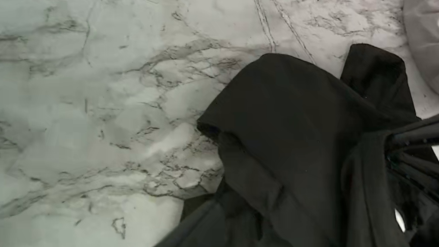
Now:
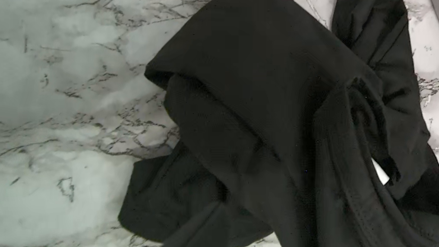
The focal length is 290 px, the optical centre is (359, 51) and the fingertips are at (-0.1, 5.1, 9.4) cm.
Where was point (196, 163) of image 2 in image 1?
[238, 200]
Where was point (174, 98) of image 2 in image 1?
[223, 150]
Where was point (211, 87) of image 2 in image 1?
[245, 142]
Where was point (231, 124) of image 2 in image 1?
[260, 172]
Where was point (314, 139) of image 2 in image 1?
[340, 184]
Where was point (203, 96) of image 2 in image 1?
[240, 149]
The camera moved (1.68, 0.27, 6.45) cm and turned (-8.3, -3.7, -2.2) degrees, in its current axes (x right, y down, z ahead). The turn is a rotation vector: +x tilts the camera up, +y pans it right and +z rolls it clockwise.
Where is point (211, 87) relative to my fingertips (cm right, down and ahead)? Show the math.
Same point in image 1: (245, 142)
Lens distortion: small
With the camera's turn undone = (245, 142) rotated by (8.3, 3.7, 2.2) degrees = (267, 92)
Disparity in x = 267 - 211 = 56 px
Pixels from centre = 267 - 359 = -92 px
Depth = (focal length * move right - pixels from centre * move ahead) / disparity = (290 * 1.68 - (-92) * 6.45) / 56 = (487.2 - (-593.4)) / 56 = 1080.6 / 56 = 19.3 cm
Right of the camera = (x - centre x) * depth / focal length = (211 - 359) * 19.3 / 290 = -9.8 cm
Down from the camera = (y - centre y) * depth / focal length = (87 - 51) * 19.3 / 290 = 2.4 cm
Offset = (right, down, depth) - fingertips = (-9.8, 2.4, 19.3) - (-0.1, 5.1, 9.4) = (-9.7, -2.7, 9.9) cm
Between the fingers? no
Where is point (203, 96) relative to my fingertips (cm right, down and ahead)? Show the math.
Same point in image 1: (240, 149)
Lens distortion: small
With the camera's turn undone = (240, 149) rotated by (8.3, 3.7, 2.2) degrees = (262, 98)
Disparity in x = 262 - 203 = 59 px
Pixels from centre = 262 - 359 = -97 px
Depth = (focal length * move right - pixels from centre * move ahead) / disparity = (290 * 1.68 - (-97) * 6.45) / 59 = (487.2 - (-625.65)) / 59 = 1112.85 / 59 = 18.9 cm
Right of the camera: about -10.2 cm
Down from the camera: about 2.7 cm
Offset = (right, down, depth) - fingertips = (-10.2, 2.7, 18.9) - (-0.1, 5.1, 9.4) = (-10.1, -2.4, 9.5) cm
Between the fingers? no
